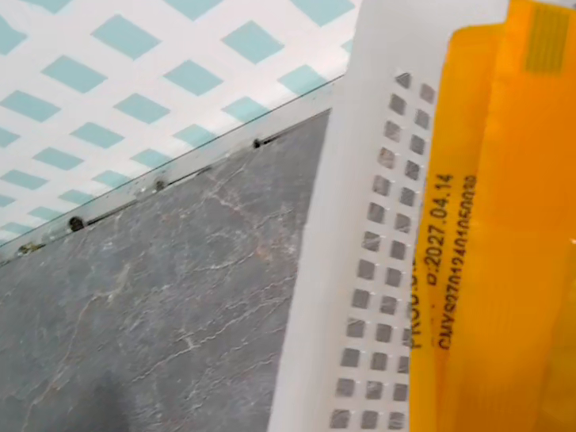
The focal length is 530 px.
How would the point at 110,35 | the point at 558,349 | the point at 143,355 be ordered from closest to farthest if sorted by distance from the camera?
the point at 558,349 → the point at 110,35 → the point at 143,355

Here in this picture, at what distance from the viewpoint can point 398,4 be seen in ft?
0.686

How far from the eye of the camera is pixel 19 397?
1.862 ft

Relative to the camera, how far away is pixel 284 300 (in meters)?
0.360

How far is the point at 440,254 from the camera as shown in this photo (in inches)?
3.90

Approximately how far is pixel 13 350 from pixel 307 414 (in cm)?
49.7

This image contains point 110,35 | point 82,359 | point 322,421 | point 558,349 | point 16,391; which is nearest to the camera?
point 558,349

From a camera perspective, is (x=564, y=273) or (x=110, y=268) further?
(x=110, y=268)

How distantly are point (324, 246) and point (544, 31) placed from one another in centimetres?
11.1

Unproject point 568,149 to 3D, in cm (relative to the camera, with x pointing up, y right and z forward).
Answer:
(1.3, 5.5, 9.7)

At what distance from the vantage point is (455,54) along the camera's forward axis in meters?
0.114

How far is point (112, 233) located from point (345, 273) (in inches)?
14.63

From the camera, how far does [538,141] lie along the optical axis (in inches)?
3.88

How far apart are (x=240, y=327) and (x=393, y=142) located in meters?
0.214

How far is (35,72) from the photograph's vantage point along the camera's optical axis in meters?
0.432

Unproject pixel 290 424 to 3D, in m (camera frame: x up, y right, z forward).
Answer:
(-0.067, 0.002, 0.185)

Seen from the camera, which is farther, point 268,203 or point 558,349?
point 268,203

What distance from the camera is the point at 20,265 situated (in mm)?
638

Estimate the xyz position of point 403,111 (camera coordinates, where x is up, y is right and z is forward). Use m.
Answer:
(0.038, 0.047, 0.209)

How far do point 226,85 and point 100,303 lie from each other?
0.700ft

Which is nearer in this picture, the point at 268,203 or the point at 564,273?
the point at 564,273

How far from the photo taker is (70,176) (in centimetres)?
57.0

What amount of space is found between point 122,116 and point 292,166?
6.40 inches
